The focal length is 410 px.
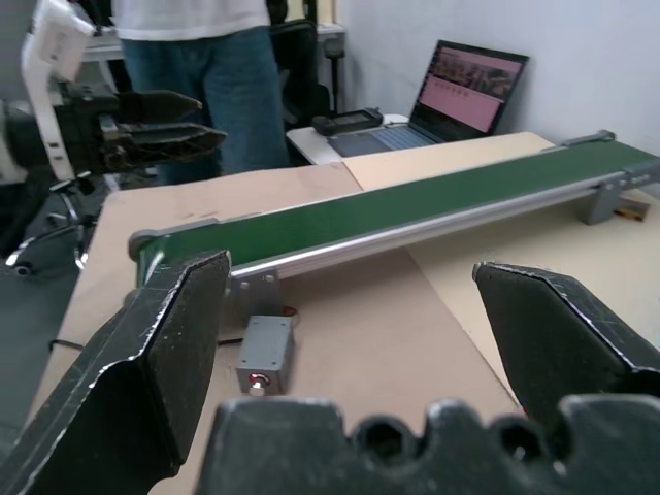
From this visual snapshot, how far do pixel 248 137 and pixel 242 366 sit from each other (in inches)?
26.15

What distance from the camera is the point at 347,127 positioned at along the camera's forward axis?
112.3cm

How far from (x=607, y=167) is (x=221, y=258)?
57.5cm

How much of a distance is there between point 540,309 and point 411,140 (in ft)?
3.26

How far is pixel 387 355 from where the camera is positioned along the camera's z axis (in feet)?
1.21

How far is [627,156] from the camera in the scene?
0.54 meters

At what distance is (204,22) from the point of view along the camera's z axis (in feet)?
2.64

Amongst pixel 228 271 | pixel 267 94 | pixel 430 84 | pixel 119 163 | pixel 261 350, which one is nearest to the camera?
pixel 228 271

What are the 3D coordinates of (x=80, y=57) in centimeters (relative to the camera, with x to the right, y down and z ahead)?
(-17.4, -13.5, 28.6)

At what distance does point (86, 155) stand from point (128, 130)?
0.115 feet

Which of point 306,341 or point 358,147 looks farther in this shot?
point 358,147

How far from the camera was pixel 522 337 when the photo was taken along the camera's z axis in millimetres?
84

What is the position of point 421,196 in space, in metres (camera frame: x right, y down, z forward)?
(0.109, -0.058, 0.469)

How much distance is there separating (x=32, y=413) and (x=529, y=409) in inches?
15.20

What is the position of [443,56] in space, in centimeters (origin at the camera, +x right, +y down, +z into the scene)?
(29.8, -48.3, 102.7)

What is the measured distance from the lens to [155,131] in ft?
0.96

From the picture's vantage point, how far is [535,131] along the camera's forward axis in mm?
802

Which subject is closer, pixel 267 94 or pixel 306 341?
pixel 306 341

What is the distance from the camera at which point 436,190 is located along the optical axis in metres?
0.48

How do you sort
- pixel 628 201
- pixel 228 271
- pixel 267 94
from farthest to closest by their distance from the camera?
pixel 267 94, pixel 628 201, pixel 228 271

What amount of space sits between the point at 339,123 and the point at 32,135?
3.088ft

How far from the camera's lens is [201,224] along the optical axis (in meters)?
0.43

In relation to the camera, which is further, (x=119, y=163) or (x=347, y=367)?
(x=347, y=367)
